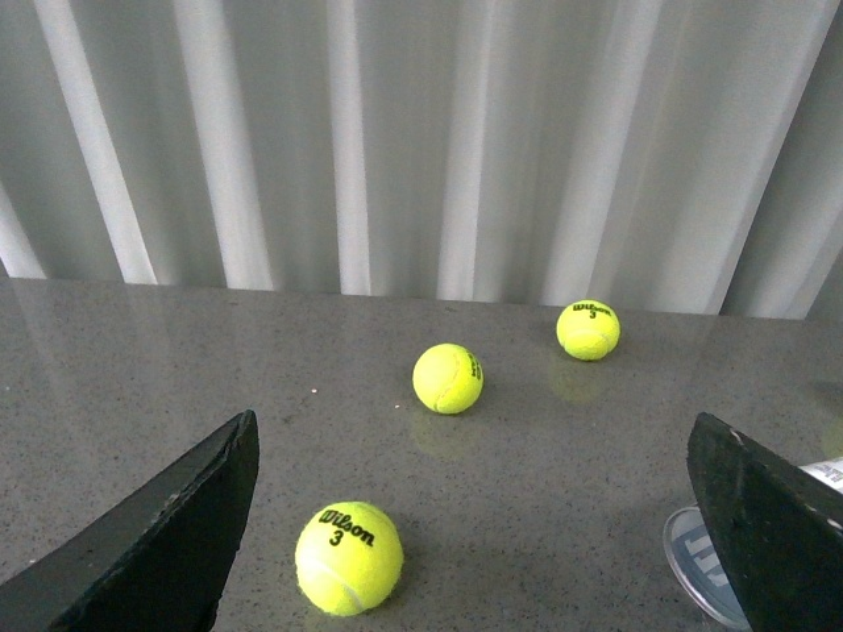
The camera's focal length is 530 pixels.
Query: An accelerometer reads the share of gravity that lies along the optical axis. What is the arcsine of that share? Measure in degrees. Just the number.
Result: 30
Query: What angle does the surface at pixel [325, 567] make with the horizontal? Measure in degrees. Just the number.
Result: 46
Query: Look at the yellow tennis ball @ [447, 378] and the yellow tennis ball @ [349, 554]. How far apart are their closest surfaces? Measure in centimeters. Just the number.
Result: 15.2
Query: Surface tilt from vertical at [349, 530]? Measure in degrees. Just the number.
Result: 84
